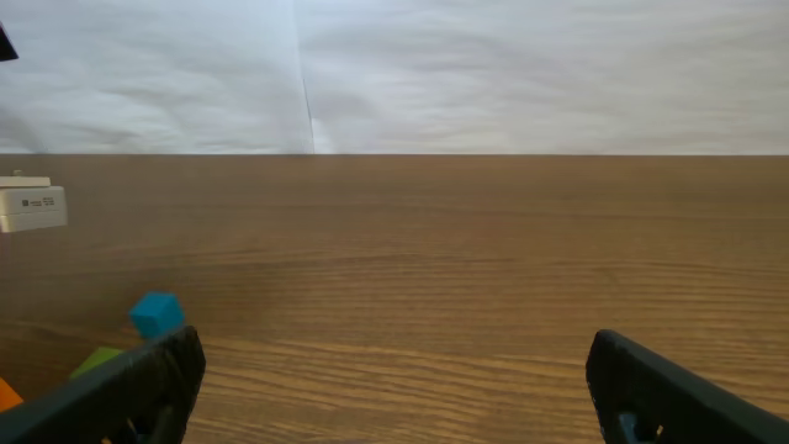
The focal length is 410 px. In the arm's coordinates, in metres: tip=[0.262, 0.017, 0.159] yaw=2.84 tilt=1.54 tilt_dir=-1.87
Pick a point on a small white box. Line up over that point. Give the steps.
Small white box: pixel (30, 206)
Going straight down, the gripper lands: below the image
Error right in the image: about -0.205 m
Error up in the image: about 0.124 m
Image right, in the arm's axes = (cos(yaw), sin(yaw)) = (cos(2.84), sin(2.84)) = (-0.955, 0.297)
Image up, in the arm's axes = (-sin(yaw), cos(yaw)) = (-0.297, -0.955)
Move = error right * image right + error up * image up = -0.205 * (-0.955, 0.297) + 0.124 * (-0.297, -0.955) = (0.159, -0.179) m
Target = tip + move = (0.262, 0.017) + (0.159, -0.179) = (0.421, -0.162) m
Length of the move = sqrt(0.159^2 + (-0.179)^2) = 0.239 m
Lined up before moving (within 0.02 m)? 0.239 >= 0.02, so no
